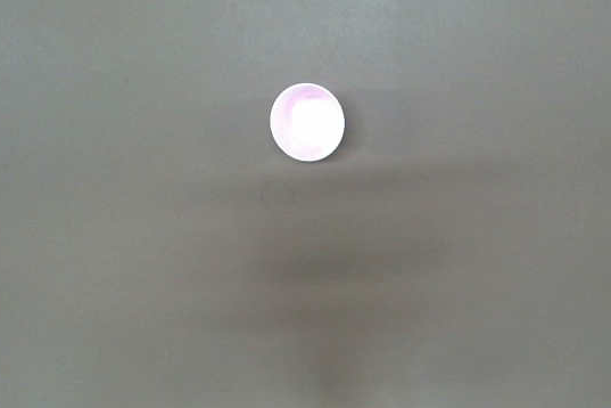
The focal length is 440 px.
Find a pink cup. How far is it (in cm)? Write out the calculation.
Position in the image: (307, 122)
Opposite edges: (307, 83), (307, 161)
Span in the image = 161 − 83 = 78 px
Actual span ≈ 8.1 cm
Depth = focal length × actual span / span in the image = 440 × 8.1 / 78 = 45.7 cm
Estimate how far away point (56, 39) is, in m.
0.492
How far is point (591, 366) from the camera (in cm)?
66.0
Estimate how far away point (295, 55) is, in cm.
49.8
